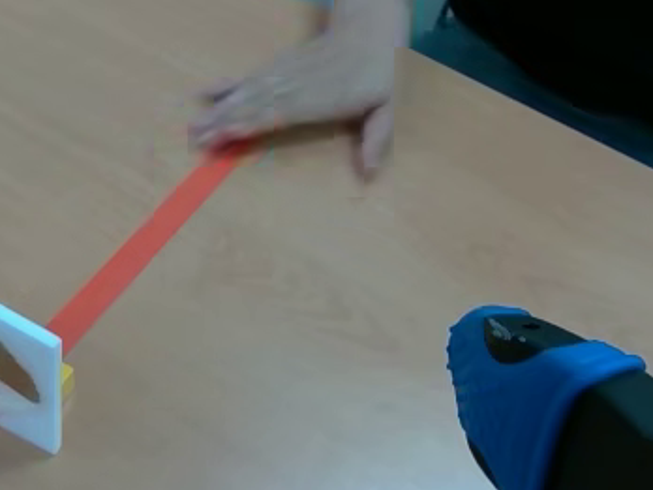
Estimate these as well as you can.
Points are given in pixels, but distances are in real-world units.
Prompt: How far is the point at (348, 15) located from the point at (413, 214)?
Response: About 16.0 centimeters

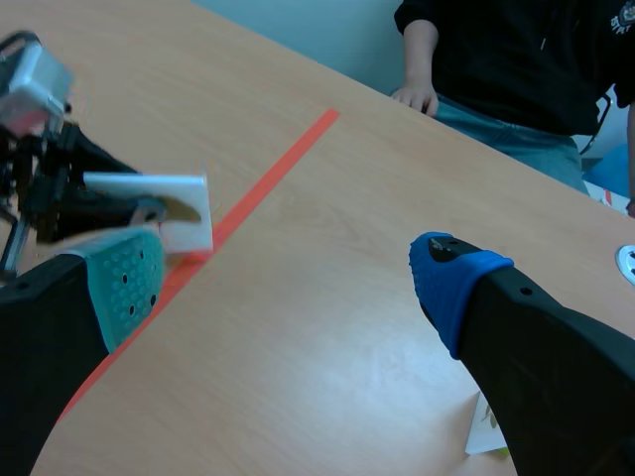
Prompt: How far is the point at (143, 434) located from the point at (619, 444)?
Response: About 32.3 centimeters

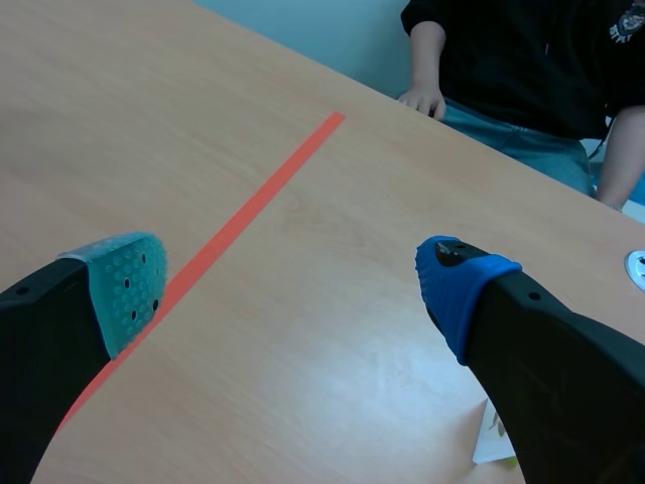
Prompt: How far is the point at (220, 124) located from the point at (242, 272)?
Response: About 22.1 centimeters

